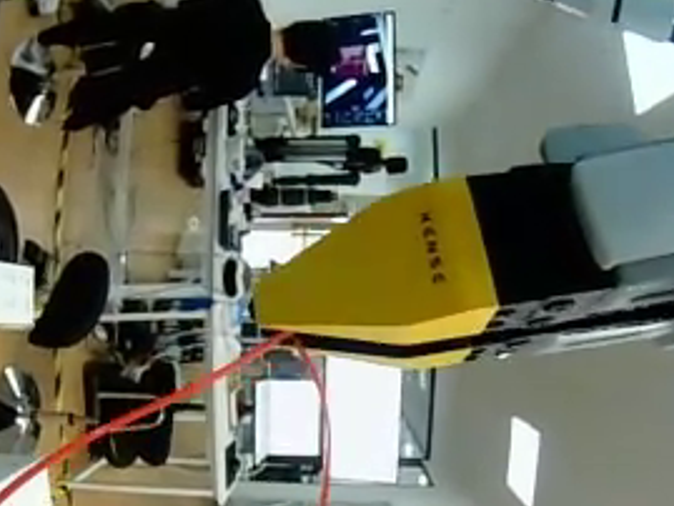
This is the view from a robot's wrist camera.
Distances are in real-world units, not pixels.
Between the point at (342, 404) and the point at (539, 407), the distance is 183 cm.
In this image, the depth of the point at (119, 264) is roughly 260 cm.
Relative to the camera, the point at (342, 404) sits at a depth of 230 cm.
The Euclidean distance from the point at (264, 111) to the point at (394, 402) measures 324 cm.
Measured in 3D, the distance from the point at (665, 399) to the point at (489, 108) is 356 cm.
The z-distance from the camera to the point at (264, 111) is 468 cm.
